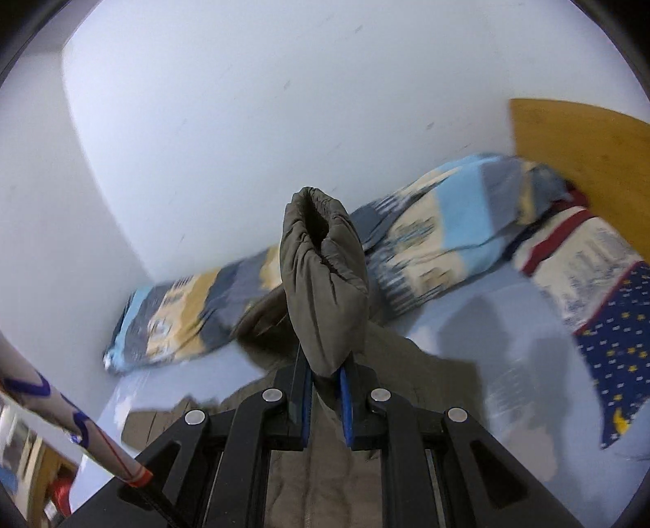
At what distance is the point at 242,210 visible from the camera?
1005 millimetres

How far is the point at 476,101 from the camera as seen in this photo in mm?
715

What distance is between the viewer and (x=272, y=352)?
484mm

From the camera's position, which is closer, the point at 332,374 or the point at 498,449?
the point at 498,449

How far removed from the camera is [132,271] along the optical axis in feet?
3.51

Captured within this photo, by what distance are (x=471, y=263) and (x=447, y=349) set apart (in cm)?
20.9

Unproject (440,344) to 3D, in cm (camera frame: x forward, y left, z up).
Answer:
(46.1, -23.9, -16.2)

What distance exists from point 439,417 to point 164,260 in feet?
4.57

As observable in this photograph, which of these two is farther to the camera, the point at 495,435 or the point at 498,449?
the point at 495,435

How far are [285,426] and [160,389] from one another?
2.793 ft

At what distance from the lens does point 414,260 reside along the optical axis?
0.55 m

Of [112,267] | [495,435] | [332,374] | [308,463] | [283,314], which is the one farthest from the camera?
[112,267]

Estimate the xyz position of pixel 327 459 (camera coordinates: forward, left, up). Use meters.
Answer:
(0.320, -0.005, -0.318)

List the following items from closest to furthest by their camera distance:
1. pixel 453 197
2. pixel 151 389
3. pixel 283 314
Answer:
1. pixel 283 314
2. pixel 453 197
3. pixel 151 389

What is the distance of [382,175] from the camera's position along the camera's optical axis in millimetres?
918

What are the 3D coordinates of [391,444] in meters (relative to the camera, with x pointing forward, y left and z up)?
(0.051, -0.018, -0.047)

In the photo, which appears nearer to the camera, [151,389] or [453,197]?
[453,197]

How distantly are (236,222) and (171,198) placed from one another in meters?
0.34

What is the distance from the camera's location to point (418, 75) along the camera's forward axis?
2.284 ft

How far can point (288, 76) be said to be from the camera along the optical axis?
28.34 inches

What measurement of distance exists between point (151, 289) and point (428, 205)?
1174 millimetres

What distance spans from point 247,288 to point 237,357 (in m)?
0.20

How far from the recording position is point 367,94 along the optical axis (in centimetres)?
75.5
